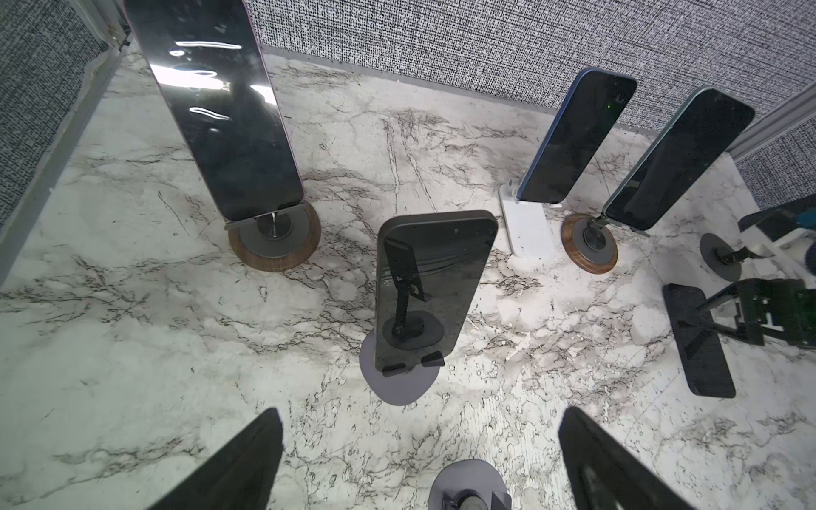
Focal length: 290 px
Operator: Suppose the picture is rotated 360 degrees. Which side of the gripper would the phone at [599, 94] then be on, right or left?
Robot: Right
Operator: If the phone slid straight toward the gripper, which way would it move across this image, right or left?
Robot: Left
